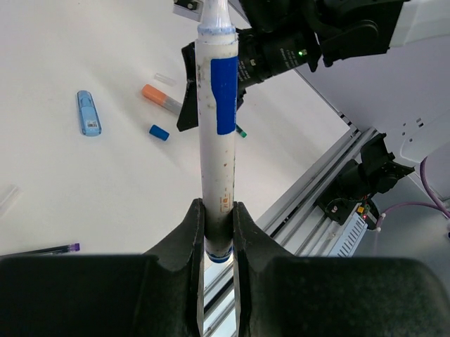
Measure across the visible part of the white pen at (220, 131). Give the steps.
True size ≈ 1.4 cm
Endpoints: (199, 131), (235, 131)
Apparent size = 235 - 199 = 36 px
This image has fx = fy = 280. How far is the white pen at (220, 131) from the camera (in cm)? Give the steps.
Distance = focal length × true size / apparent size = 280 × 1.4 / 36 = 10.9 cm
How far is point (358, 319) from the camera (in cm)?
3.0
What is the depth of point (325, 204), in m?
0.543
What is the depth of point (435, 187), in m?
0.765
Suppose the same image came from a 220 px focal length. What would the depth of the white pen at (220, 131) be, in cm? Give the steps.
Distance = focal length × true size / apparent size = 220 × 1.4 / 36 = 8.6 cm
